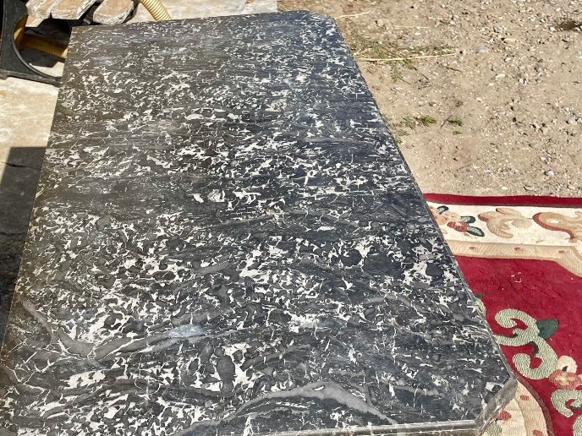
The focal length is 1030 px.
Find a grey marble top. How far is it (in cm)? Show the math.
Location: (231, 264)
Edges: (40, 178), (511, 385)
Size in the image = √((511 − 40)² + (385 − 178)²) = 514 px
Real size ≈ 62.2 cm
Depth = focal length × real size ÷ size in the image = 1030 × 62.2 ÷ 514 = 124.6 cm
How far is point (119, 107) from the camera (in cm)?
157.7
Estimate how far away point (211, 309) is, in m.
1.199
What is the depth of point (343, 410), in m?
1.079
